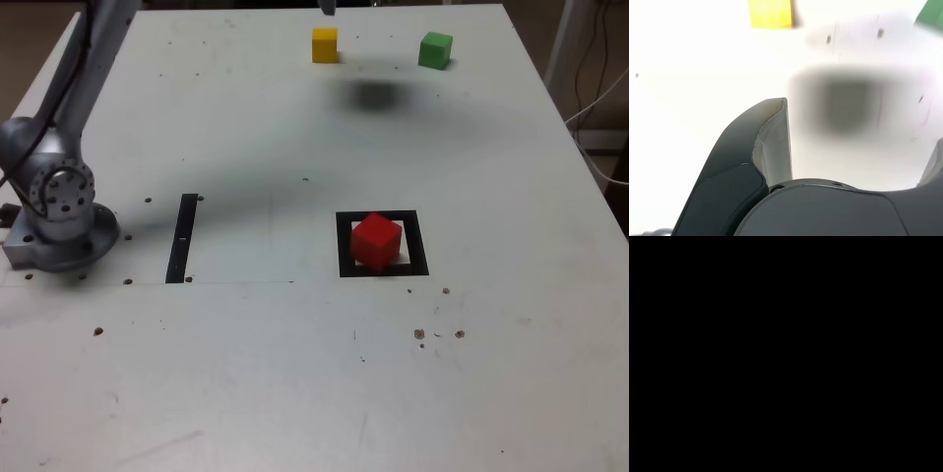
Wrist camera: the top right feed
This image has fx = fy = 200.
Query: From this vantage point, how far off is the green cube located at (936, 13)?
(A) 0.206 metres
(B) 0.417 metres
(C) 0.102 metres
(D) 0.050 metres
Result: (A) 0.206 metres
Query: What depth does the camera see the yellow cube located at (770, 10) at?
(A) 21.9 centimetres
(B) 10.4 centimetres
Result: (A) 21.9 centimetres
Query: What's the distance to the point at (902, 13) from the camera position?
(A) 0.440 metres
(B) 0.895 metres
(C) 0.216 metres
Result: (C) 0.216 metres
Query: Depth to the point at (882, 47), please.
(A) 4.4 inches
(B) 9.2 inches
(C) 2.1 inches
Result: (B) 9.2 inches
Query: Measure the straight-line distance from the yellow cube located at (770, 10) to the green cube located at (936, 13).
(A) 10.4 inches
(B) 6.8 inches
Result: (B) 6.8 inches
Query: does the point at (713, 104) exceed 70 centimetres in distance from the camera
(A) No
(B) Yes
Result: (A) No
